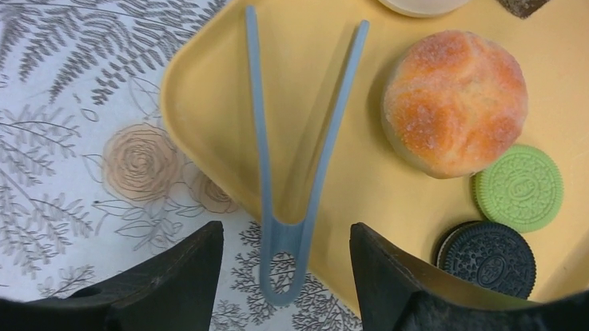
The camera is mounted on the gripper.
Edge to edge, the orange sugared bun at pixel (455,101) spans 6.0 cm.
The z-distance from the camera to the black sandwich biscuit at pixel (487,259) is 16.0 cm.
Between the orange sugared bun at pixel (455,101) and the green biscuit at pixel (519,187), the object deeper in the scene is the green biscuit.
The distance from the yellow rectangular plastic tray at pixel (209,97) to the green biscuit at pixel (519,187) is 16.0 cm.
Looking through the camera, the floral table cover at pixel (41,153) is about 16.9 cm away.
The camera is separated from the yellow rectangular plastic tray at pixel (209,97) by 17.2 cm.
